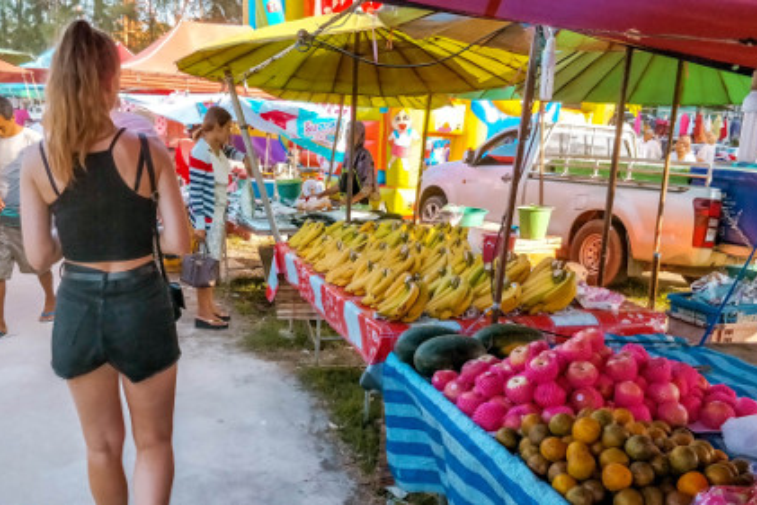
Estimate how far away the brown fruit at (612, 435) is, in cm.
204.5
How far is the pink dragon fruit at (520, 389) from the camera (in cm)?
245.3
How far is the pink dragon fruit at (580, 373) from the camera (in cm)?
244.7
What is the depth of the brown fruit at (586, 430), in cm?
209.4
